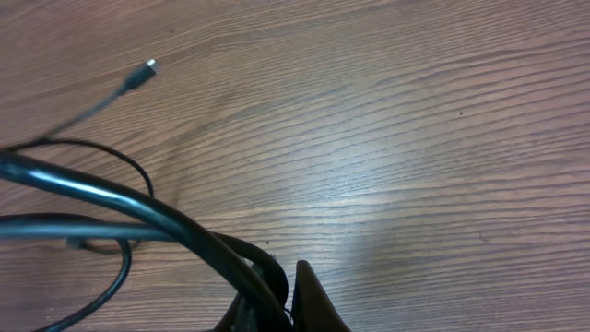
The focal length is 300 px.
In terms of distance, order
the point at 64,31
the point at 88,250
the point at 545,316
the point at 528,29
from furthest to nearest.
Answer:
the point at 64,31
the point at 88,250
the point at 528,29
the point at 545,316

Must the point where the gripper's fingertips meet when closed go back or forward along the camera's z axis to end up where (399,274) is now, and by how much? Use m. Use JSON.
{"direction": "forward", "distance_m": 0.197}

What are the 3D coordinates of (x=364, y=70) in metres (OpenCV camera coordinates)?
(0.080, -0.104, 0.332)

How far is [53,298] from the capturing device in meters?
0.370

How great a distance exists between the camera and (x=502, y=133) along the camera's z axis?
0.292m

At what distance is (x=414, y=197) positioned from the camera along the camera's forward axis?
30.0 cm

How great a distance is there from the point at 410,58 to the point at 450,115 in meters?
0.075

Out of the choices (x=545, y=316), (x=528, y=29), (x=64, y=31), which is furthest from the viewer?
(x=64, y=31)

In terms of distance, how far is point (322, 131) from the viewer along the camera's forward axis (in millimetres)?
331

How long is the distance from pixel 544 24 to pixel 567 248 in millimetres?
219

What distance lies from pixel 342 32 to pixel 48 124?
16.48 inches

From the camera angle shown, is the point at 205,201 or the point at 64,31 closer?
the point at 205,201

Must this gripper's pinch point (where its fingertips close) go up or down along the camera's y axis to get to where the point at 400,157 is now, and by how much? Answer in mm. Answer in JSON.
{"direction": "up", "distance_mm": 42}

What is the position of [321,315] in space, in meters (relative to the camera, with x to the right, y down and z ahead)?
(0.006, 0.031, 0.060)

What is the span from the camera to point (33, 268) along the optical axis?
0.383 meters

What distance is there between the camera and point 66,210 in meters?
0.387

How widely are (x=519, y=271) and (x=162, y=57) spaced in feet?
1.523

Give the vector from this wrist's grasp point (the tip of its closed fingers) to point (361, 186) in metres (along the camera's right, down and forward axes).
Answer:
(0.073, -0.012, 0.218)

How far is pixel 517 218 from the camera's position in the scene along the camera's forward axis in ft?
0.912

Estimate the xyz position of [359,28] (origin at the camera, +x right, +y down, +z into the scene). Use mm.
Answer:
(77, -156, 341)

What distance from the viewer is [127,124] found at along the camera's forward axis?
0.388 m

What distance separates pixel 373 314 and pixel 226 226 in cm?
17.8

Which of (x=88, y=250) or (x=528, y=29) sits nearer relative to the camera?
(x=528, y=29)

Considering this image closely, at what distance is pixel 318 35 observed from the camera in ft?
1.150

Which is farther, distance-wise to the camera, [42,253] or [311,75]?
[42,253]

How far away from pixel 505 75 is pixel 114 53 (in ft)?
1.574

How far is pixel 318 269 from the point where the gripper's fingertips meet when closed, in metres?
0.228
